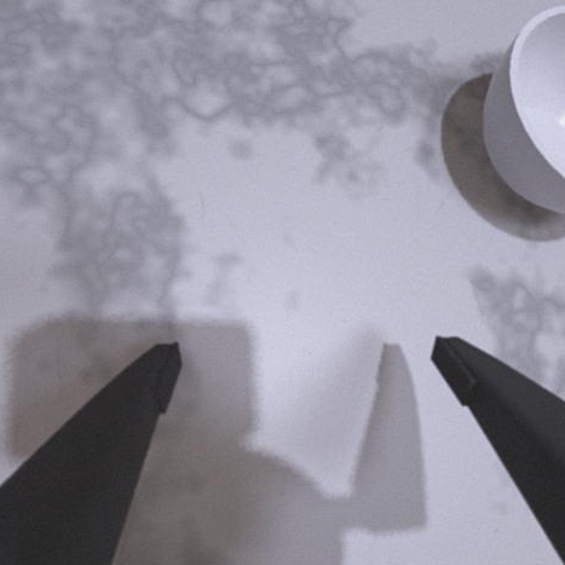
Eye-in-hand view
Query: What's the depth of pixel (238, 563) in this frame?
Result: about 10.3 cm
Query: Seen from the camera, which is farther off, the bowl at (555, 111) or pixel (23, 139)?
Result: the bowl at (555, 111)
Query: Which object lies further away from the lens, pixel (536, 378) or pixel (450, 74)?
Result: pixel (450, 74)
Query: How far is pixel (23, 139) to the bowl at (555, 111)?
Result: about 22.7 cm
